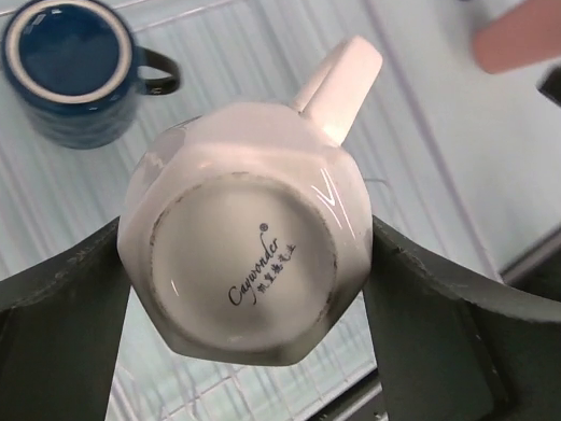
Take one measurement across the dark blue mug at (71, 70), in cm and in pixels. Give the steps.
Physical size ≈ 8.2 cm
Endpoints: (25, 109), (126, 25)
Apparent size = √((126 − 25)² + (109 − 25)²) = 131 px
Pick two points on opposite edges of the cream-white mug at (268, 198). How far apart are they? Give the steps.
Physical size ≈ 6.5 cm
Endpoints: (128, 191), (370, 204)
Apparent size = √((370 − 128)² + (204 − 191)²) = 242 px
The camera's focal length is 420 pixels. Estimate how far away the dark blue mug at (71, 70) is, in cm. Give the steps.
Distance from the camera = focal length × physical size ÷ apparent size = 420 × 8.2 ÷ 131 = 26.3 cm
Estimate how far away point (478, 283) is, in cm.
8.5
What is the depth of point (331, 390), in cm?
38.8
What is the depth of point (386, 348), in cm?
11.3
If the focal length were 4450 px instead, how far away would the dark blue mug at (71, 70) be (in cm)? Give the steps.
Distance from the camera = focal length × physical size ÷ apparent size = 4450 × 8.2 ÷ 131 = 278.5 cm
